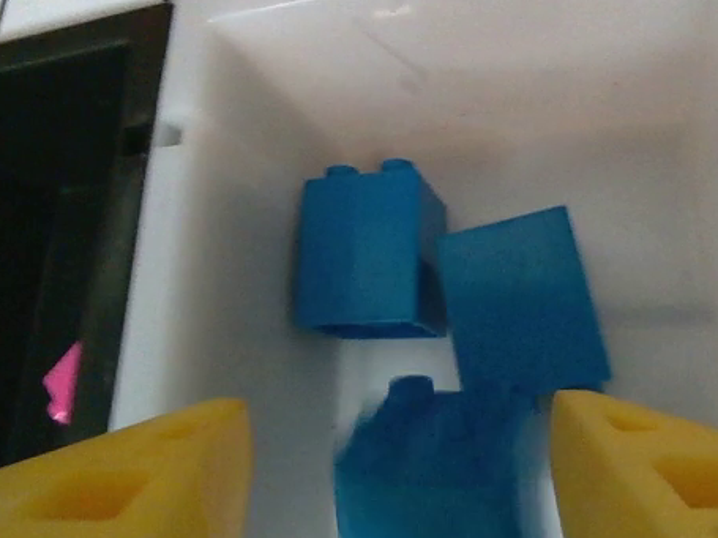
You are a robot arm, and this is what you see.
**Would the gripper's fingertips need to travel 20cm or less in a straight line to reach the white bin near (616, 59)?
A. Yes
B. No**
A. Yes

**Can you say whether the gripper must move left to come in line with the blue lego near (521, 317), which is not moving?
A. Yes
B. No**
B. No

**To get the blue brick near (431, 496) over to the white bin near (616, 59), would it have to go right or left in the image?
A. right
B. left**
A. right

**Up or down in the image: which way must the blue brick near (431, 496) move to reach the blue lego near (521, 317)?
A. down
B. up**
B. up

